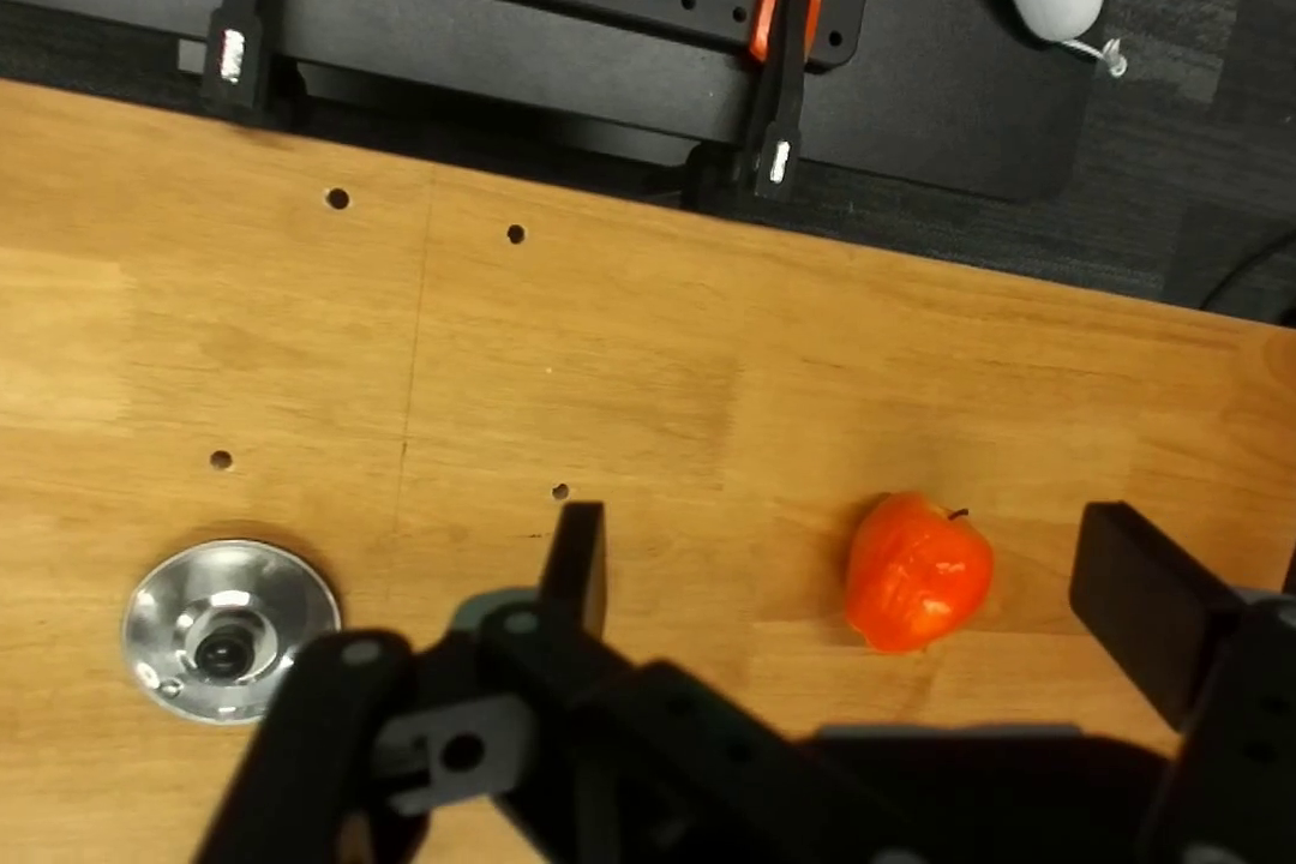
Can you estimate how wide the orange-red fruit near [921, 573] actually is? Tell me briefly.
Answer:
Maybe 3.0 inches.
what is distance of the orange-red fruit near [921, 573] to the camera
Tell me briefly.
Answer:
17.8 inches, roughly.
